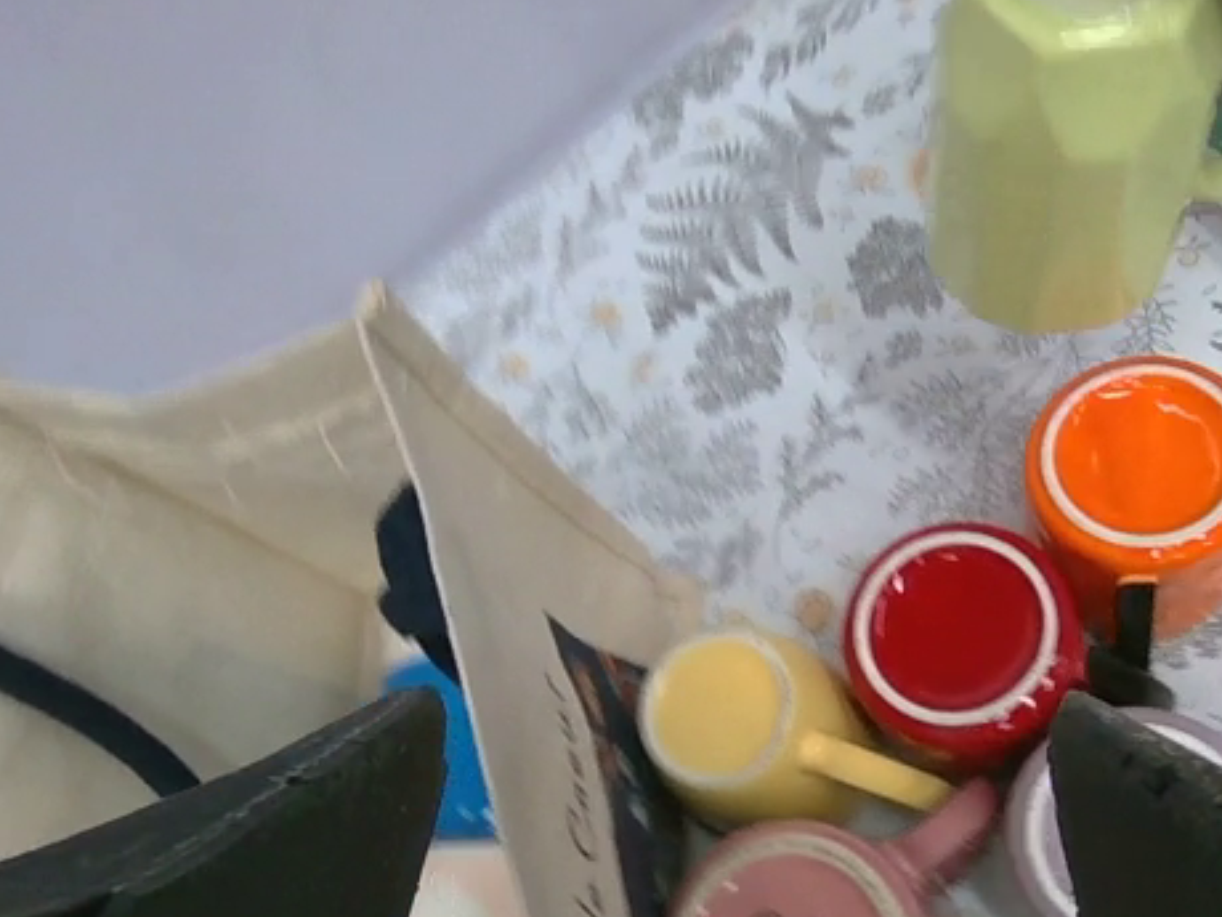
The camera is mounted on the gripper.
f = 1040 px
Which side of the orange mug located at <1148, 447>, right or left from the camera's view, can a gripper come in from sideways with no risk of bumping the yellow mug located at <753, 732>? -> right
Suppose a gust pushed the yellow mug located at <753, 732> leftward in the camera's view. Would that bring it nearer to the orange mug located at <1148, 447> side to side? -> no
Reading the picture downward from its upper edge, which comes last, the orange mug located at <1148, 447> or the yellow mug located at <753, 732>? -> the yellow mug
